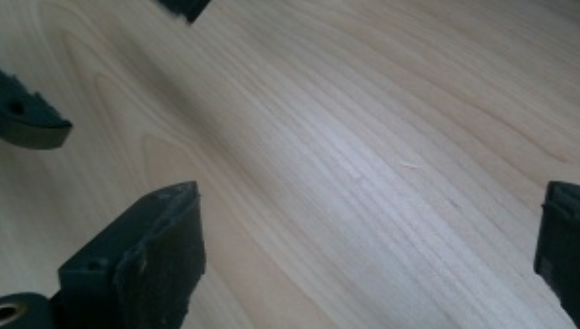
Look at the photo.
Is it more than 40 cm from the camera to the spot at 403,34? No.
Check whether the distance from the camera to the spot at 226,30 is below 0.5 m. Yes.
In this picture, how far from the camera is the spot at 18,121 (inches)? 4.4 in.
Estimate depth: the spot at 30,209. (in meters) 0.213 m.
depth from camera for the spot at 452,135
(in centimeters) 18.5 cm.
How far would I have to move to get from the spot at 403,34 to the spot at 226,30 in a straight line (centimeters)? 10.0 cm.
